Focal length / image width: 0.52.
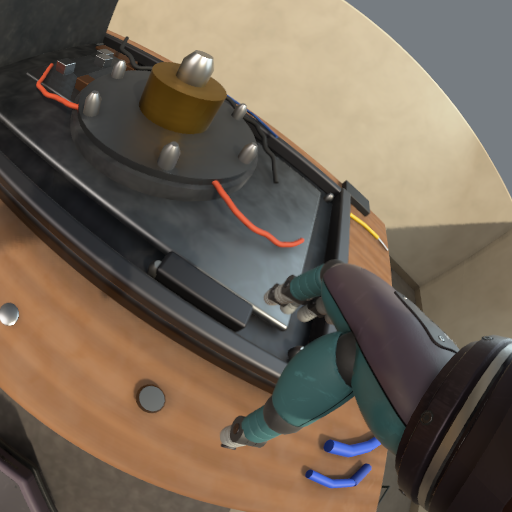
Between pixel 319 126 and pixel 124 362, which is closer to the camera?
pixel 124 362

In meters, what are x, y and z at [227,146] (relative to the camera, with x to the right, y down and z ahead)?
(-0.055, -0.209, 0.475)

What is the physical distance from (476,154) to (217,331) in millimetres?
2596

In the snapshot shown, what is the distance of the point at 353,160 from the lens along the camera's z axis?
7.039 feet

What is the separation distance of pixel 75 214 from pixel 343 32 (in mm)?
2196

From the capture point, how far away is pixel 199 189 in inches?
15.48

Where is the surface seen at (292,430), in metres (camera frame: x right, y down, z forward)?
(0.017, 0.079, 0.102)

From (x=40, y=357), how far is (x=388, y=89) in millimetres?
2405

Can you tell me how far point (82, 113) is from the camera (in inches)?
12.48

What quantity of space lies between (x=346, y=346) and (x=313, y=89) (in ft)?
7.475

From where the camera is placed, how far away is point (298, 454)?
35.3 cm

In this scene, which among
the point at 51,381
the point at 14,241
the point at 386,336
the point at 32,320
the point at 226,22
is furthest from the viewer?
the point at 226,22

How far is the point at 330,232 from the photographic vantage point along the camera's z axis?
2.019 ft

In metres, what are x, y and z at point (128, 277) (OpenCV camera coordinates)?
(-0.149, 0.025, 0.283)

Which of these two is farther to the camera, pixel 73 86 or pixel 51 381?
pixel 73 86

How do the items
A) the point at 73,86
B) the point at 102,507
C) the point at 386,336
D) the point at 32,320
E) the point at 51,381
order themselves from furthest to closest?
the point at 102,507, the point at 73,86, the point at 32,320, the point at 51,381, the point at 386,336

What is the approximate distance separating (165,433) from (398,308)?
33.5cm

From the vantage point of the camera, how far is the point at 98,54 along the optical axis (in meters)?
0.443

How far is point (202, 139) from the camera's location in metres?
0.444

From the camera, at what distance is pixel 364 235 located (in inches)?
34.94

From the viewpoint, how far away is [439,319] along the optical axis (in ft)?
7.445

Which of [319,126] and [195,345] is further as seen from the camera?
[319,126]

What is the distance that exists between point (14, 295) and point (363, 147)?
7.875 feet
